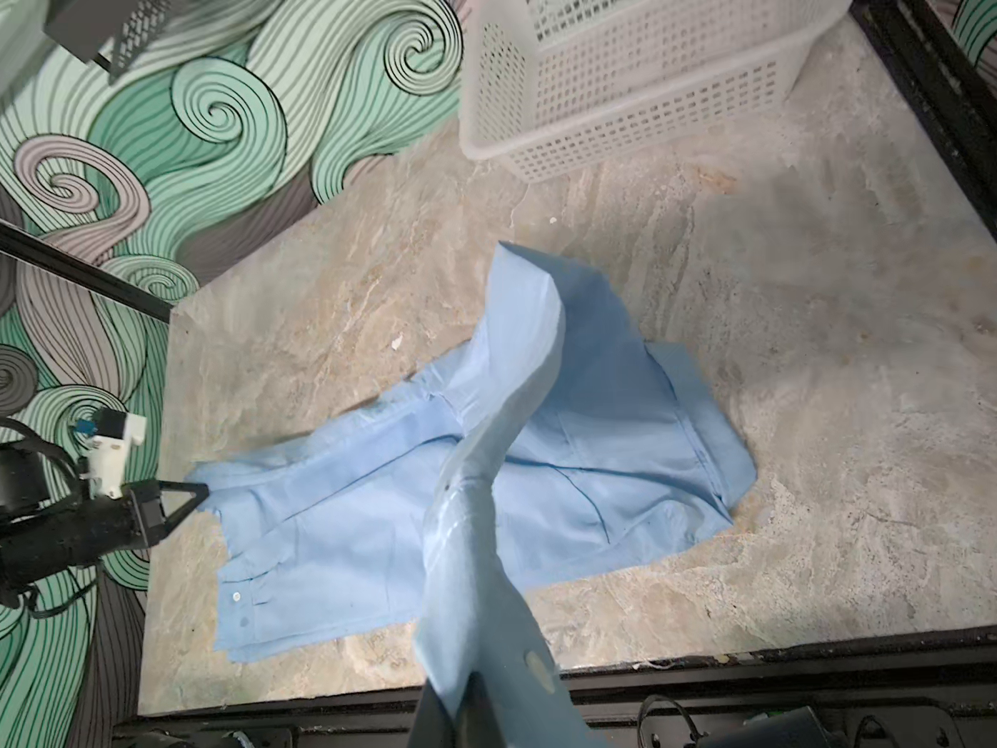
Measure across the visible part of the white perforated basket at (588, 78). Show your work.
True size ≈ 32.8 cm
Opposite edges: (463, 91), (788, 91)
Apparent size = 788 - 463 = 325 px
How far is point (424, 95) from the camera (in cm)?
71.0
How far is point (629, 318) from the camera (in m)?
0.483
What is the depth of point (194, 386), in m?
0.902
